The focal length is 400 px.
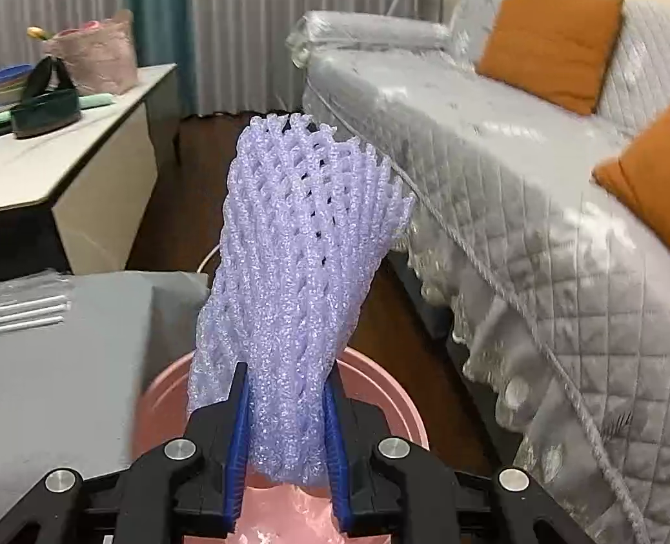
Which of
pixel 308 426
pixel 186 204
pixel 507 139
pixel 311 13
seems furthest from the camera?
pixel 311 13

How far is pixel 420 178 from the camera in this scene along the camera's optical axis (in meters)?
0.657

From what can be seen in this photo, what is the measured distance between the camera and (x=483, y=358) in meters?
0.502

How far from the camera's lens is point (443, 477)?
68mm

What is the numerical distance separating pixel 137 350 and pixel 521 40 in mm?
1298

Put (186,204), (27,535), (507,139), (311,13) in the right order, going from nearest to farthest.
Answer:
(27,535), (507,139), (186,204), (311,13)

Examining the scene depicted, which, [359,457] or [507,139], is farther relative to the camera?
[507,139]

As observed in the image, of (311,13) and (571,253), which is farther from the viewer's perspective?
(311,13)

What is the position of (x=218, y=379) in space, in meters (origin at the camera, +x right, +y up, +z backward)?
(-0.037, -0.035, -0.120)

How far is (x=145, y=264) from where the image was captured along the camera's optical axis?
90.3 cm

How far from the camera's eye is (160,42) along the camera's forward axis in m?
1.645

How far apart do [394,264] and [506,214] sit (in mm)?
407

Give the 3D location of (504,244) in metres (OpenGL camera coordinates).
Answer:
(0.208, 0.033, -0.454)

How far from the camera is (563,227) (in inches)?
14.12

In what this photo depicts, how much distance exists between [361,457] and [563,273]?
36.0 cm

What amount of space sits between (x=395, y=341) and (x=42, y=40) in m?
1.066

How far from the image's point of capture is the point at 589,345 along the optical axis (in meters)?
0.320

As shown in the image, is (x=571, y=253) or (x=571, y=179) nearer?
(x=571, y=253)

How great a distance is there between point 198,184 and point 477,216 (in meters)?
1.060

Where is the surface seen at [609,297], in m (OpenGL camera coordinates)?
(0.253, -0.021, -0.299)

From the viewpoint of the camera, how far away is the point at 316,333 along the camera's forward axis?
0.122m

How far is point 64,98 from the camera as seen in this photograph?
533 mm

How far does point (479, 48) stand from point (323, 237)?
1.613m
